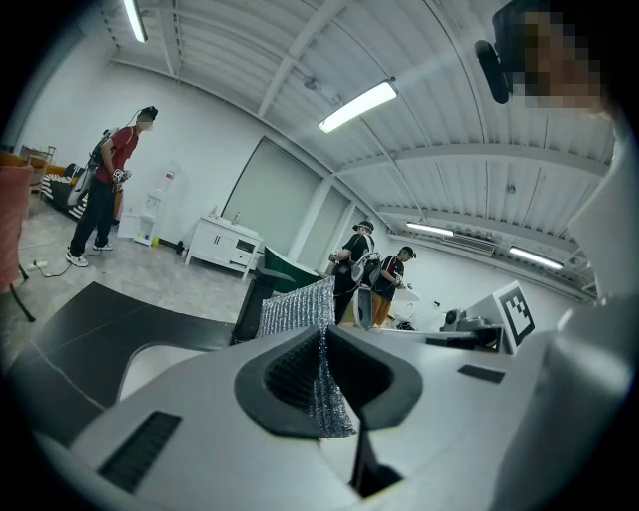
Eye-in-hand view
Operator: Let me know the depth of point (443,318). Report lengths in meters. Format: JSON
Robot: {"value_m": 2.999}
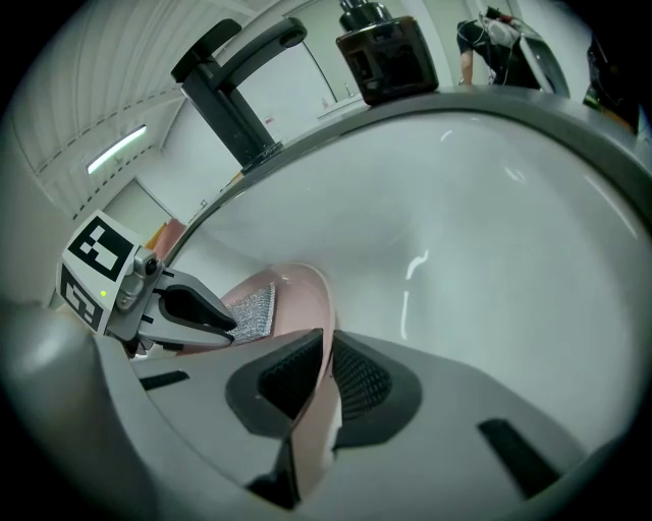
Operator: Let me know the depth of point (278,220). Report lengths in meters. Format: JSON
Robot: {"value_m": 0.183}
